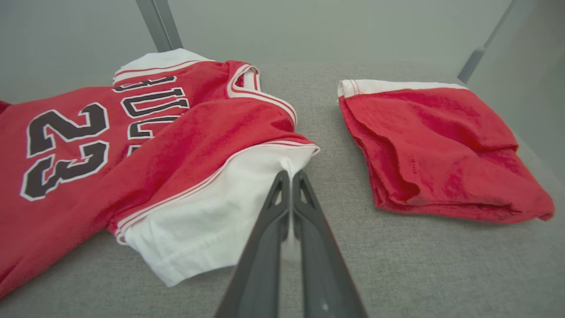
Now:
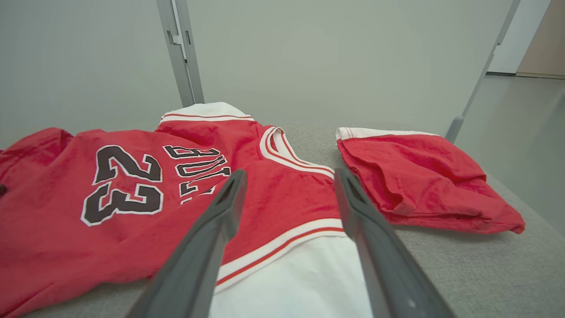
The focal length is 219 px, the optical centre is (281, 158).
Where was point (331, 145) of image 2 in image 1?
[331, 100]
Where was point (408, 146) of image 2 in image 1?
[428, 106]
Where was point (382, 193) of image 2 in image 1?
[393, 178]
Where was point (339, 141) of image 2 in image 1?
[341, 99]
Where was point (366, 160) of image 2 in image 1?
[375, 131]
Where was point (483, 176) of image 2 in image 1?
[514, 147]
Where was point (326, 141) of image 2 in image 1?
[326, 94]
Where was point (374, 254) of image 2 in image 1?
on the gripper
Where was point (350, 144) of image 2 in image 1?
[355, 104]
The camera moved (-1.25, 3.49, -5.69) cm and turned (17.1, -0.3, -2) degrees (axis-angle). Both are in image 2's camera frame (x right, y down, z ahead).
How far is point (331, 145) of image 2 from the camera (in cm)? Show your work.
Same point in image 1: (331, 100)
Lens distortion: small
Corrected for the turn = (331, 100) rotated by (-17.1, 0.3, 2) degrees = (331, 168)
Shift in y = 168 - 145 = 23 px
Pixels from centre = 168 - 158 = 10 px
Depth = (focal length × move down - pixels from centre × move ahead) / shift = (219 × 3.49 - 10 × (-5.69)) / 23 = (764.31 - (-56.9)) / 23 = 821.21 / 23 = 35.7 cm
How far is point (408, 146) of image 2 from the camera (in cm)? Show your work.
Same point in image 1: (428, 106)
Lens distortion: small
Corrected for the turn = (428, 106) rotated by (-17.1, 0.3, 2) degrees = (427, 177)
Shift in y = 177 - 146 = 31 px
Pixels from centre = 177 - 158 = 19 px
Depth = (focal length × move down - pixels from centre × move ahead) / shift = (219 × 3.49 - 19 × (-5.69)) / 31 = (764.31 - (-108.11)) / 31 = 872.42 / 31 = 28.1 cm
